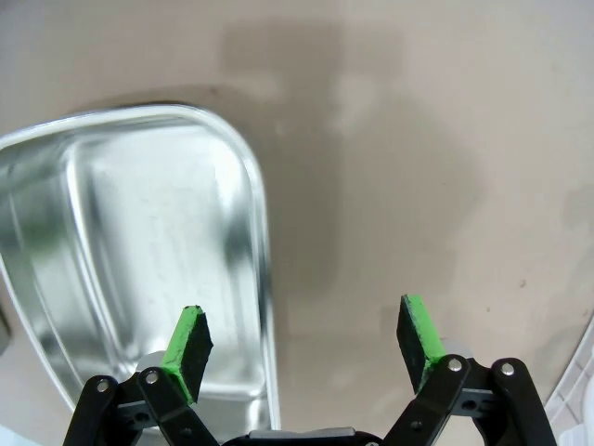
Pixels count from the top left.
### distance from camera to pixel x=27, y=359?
About 217 mm from the camera.

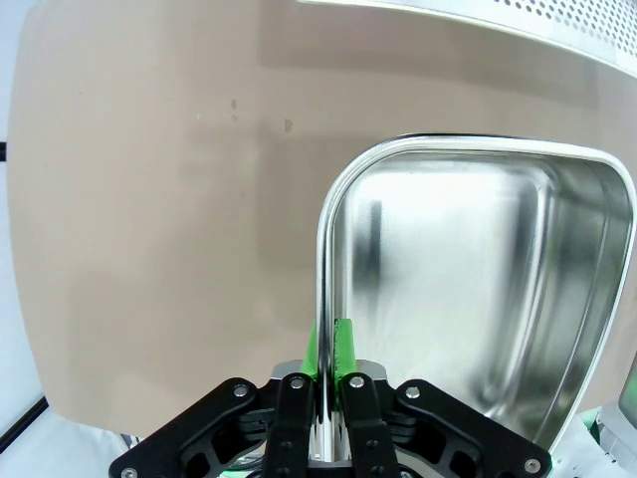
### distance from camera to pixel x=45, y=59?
About 311 mm from the camera.

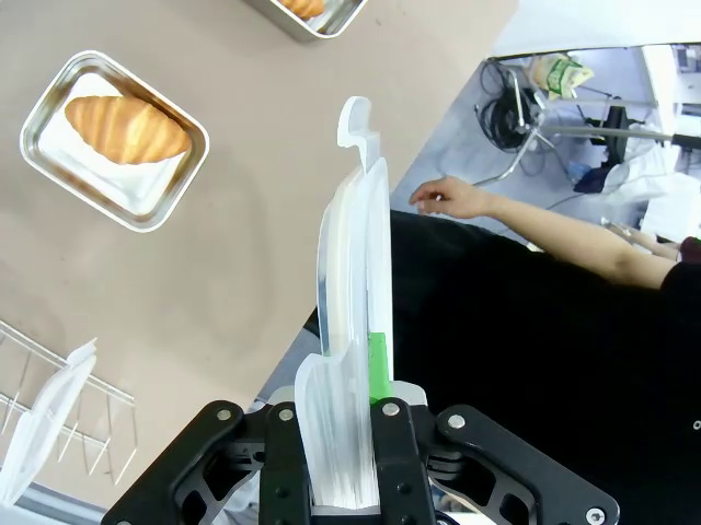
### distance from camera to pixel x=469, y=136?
About 1843 mm from the camera.

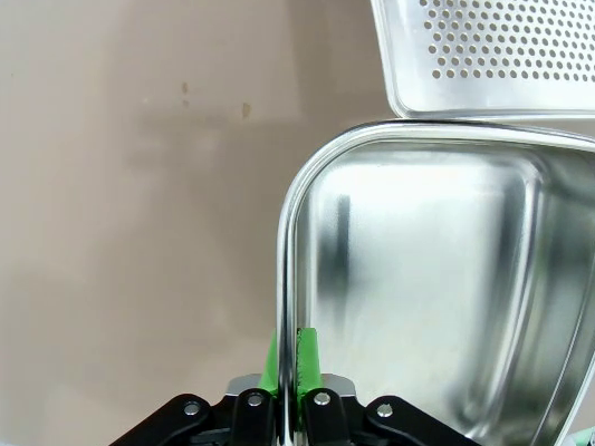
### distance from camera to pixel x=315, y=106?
About 354 mm from the camera.

